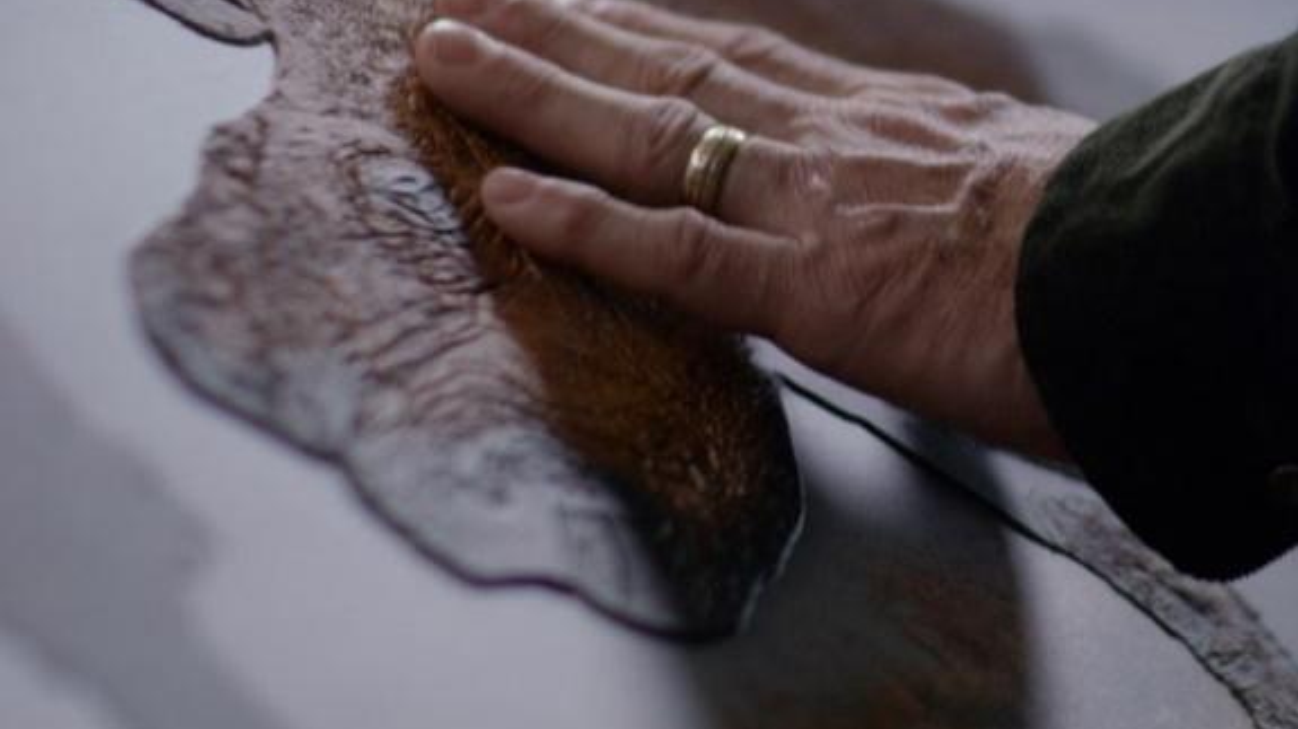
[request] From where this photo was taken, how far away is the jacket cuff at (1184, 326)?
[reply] 0.617 meters
